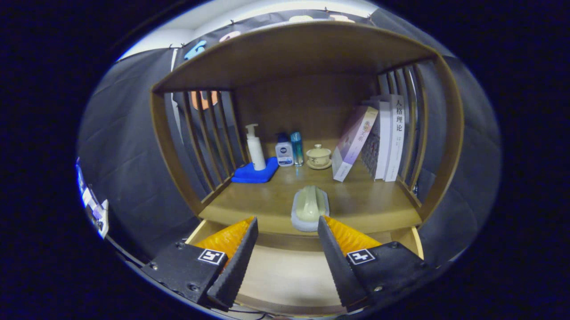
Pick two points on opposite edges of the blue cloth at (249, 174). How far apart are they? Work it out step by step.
Real size ≈ 16.9 cm
Edge pixels: (231, 179), (278, 167)
Size in pixels = √((278 - 231)² + (179 - 167)²) = 49 px
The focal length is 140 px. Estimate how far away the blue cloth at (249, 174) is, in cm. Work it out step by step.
Distance from the camera = focal length · real size / size in pixels = 140 · 16.9 / 49 = 48.3 cm
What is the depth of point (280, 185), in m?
0.414
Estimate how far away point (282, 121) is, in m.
0.498
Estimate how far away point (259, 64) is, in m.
0.248
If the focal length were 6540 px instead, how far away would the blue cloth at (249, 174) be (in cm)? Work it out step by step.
Distance from the camera = focal length · real size / size in pixels = 6540 · 16.9 / 49 = 2255.6 cm
